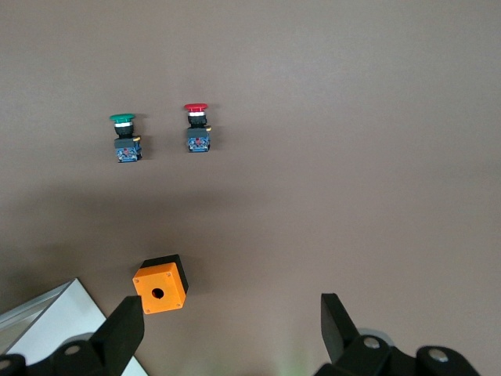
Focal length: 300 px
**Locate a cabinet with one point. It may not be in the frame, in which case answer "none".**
none

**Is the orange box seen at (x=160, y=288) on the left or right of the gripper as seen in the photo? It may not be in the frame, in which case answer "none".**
Left for the orange box seen at (x=160, y=288).

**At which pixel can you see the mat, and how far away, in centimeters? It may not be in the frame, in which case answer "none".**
none

